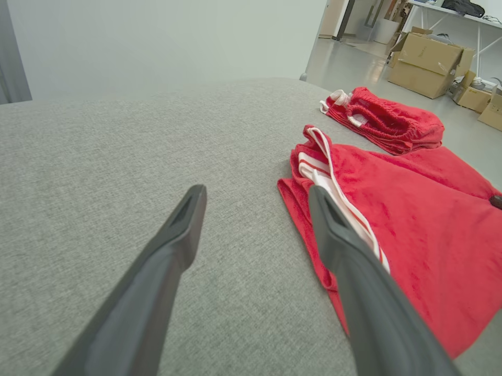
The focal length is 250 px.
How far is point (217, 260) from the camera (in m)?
0.157
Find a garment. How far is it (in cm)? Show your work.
Position in the image: (471, 262)
Opposite edges: (355, 148), (479, 334)
Size in the image = √((479 − 355)² + (334 − 148)²) = 224 px
Physical size ≈ 16.9 cm
Depth = focal length × physical size ÷ size in the image = 250 × 16.9 ÷ 224 = 18.9 cm
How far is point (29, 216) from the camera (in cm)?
14.8
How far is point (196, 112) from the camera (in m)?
0.300
